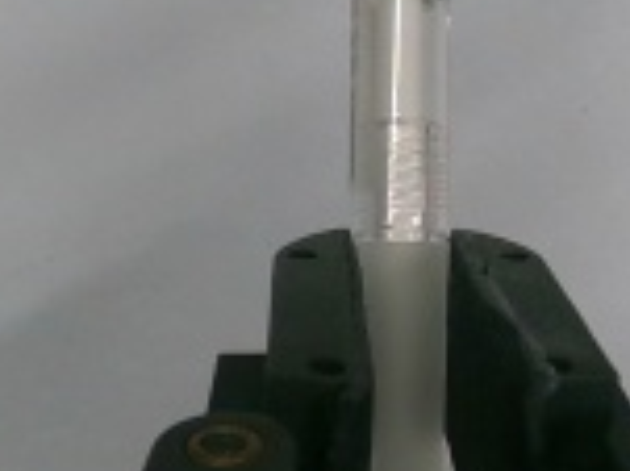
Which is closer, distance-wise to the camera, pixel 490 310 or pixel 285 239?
pixel 490 310

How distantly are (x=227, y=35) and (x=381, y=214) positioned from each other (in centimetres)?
8.7

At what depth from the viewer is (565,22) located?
0.608 feet

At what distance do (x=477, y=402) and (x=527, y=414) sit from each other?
0.51 inches

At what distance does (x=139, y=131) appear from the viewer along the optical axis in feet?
0.57

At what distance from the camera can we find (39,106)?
17.4 cm

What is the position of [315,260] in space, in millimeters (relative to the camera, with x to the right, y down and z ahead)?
(0, 3, 107)

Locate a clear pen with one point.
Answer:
(406,114)

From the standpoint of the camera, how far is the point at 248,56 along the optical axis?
0.589 ft

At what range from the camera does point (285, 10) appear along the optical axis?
0.18 m

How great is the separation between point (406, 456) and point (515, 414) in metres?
0.02

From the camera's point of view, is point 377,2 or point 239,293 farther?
point 239,293

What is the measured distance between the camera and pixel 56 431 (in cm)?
16.1

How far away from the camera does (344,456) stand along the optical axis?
8.1cm

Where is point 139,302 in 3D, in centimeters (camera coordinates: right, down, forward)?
(-3.2, 1.2, 16.7)

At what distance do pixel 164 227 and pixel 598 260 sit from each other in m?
0.08

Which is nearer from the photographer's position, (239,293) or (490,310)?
(490,310)

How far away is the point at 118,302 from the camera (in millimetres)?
167
